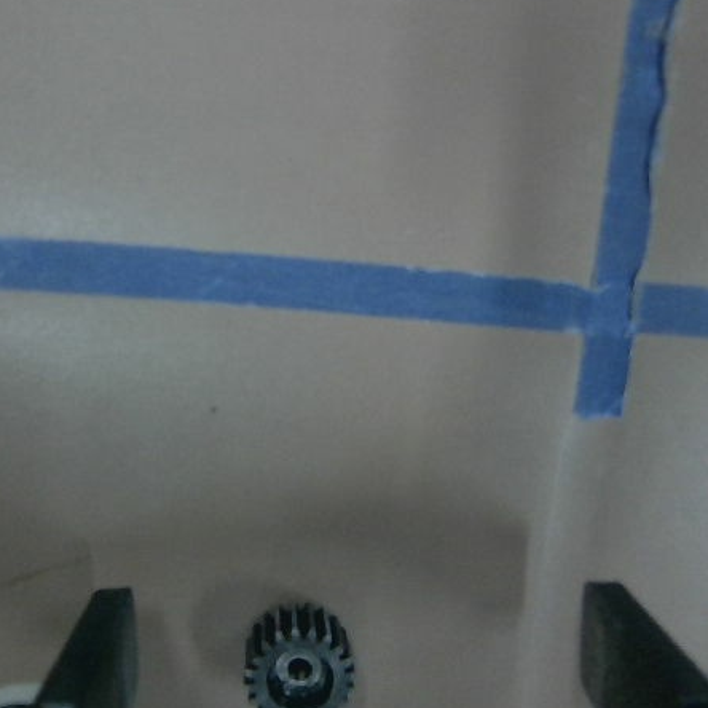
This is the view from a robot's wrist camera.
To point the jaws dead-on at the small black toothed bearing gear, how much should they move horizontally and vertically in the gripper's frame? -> 1.1 cm to the left and 0.8 cm down.
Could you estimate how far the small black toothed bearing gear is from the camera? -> 14.8 cm.
